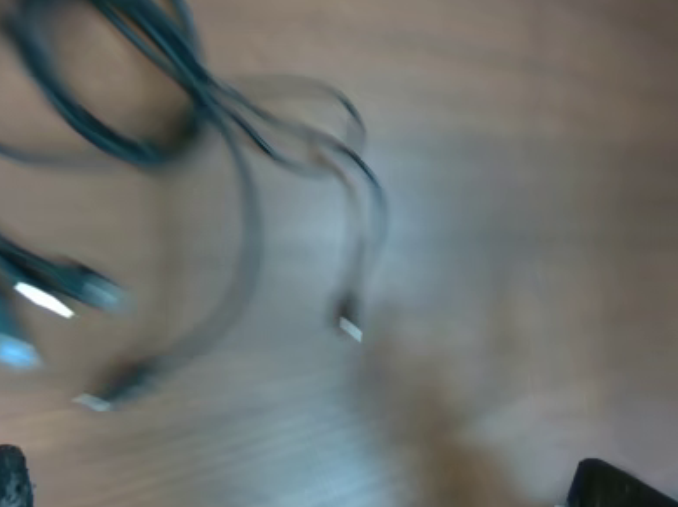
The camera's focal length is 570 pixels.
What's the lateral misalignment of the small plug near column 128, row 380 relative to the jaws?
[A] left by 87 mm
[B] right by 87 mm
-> A
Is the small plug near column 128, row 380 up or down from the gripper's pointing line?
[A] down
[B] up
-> A
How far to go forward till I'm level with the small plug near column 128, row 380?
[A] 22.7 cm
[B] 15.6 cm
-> B
